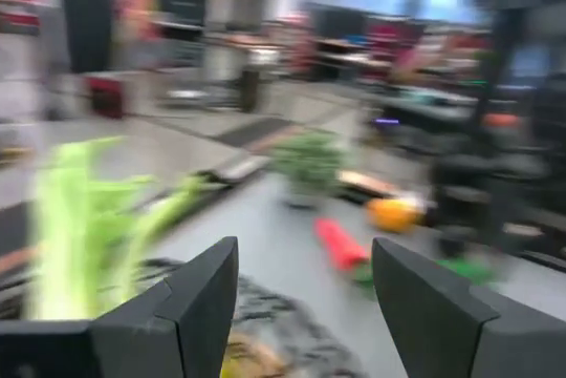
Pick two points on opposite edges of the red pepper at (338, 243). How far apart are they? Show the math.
Real size ≈ 4.1 cm
Endpoints: (329, 253), (348, 234)
Size in the image = sqrt((348 - 329)^2 + (253 - 234)^2) = 27 px
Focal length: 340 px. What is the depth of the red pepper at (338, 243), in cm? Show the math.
Distance = focal length * real size / size in the image = 340 * 4.1 / 27 = 51.6 cm
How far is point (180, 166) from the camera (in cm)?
264.0
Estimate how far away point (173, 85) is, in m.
4.112
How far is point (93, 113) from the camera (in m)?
3.434
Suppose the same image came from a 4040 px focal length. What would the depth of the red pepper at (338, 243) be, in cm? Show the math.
Distance = focal length * real size / size in the image = 4040 * 4.1 / 27 = 613.5 cm
